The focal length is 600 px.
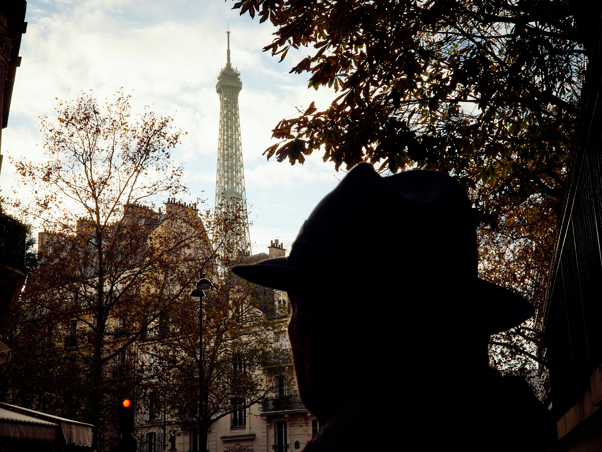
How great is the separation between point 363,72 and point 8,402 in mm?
24160

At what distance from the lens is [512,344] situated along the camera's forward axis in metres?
22.9

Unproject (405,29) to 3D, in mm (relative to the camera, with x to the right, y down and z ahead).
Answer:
(1262, -2364, 7200)

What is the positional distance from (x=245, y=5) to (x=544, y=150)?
437 centimetres

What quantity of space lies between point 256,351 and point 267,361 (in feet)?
2.94

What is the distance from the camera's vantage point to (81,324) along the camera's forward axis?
33.1m

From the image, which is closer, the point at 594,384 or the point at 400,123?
the point at 594,384

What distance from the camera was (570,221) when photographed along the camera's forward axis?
4.90 metres

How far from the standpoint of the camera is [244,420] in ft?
157

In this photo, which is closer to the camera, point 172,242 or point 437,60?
point 437,60

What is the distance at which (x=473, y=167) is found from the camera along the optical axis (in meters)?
9.15

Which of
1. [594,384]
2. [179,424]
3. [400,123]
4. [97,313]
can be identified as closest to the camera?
[594,384]

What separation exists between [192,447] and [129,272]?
1061 inches

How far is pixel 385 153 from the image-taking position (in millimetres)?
7002

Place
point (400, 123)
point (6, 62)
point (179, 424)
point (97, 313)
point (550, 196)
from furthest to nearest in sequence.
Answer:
point (179, 424) > point (97, 313) > point (6, 62) > point (550, 196) > point (400, 123)

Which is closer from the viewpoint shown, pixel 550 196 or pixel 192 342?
pixel 550 196

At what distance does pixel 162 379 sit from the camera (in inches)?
1042

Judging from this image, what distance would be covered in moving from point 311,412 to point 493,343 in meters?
21.5

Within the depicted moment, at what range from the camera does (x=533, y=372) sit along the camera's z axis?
84.7ft

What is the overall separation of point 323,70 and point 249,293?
78.2ft

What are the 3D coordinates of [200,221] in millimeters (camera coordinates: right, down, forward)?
(-4607, -187, 27610)

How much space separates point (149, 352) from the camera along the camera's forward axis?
87.6 ft

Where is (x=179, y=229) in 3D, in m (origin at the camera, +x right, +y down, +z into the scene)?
(-5.55, 0.17, 27.57)
